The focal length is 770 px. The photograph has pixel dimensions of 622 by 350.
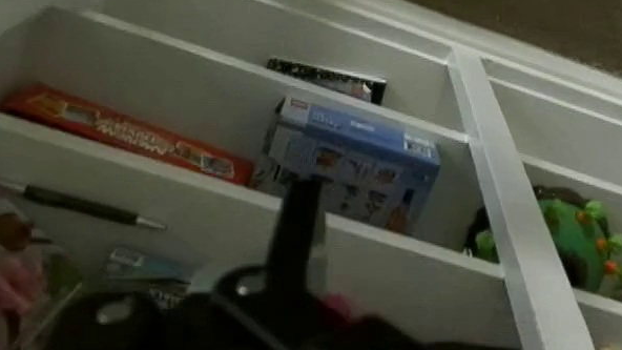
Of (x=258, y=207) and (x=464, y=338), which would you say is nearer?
(x=258, y=207)

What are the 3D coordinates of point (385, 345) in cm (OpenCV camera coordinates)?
(0.9, 2.1, 9.6)

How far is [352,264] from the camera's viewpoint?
2.165ft

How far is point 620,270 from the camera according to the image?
35.45 inches

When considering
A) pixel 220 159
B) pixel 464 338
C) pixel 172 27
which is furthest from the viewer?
pixel 172 27

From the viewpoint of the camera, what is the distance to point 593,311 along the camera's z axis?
0.67 m

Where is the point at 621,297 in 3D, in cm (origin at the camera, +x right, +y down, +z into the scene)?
(35.8, 14.2, 87.4)

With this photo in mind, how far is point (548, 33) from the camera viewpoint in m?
1.24

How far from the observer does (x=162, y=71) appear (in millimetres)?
894

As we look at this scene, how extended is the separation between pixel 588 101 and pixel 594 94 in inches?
0.60

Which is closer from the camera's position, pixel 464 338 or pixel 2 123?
pixel 2 123

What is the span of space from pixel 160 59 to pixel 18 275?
0.32 m

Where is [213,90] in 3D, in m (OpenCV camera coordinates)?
(-0.110, -0.098, 0.896)

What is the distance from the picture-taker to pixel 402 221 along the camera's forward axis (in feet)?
2.93

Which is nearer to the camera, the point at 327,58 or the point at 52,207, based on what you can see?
the point at 52,207

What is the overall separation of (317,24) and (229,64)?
303 millimetres

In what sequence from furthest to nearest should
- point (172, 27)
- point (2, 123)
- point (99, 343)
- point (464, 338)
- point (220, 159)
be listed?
point (172, 27), point (220, 159), point (464, 338), point (2, 123), point (99, 343)

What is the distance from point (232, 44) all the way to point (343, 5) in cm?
17.9

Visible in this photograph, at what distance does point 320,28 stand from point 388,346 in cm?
108.5

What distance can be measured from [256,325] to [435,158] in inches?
30.18

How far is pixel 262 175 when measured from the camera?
0.88m

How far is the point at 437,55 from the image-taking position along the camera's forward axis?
1.18 meters

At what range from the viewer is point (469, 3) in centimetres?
122.6
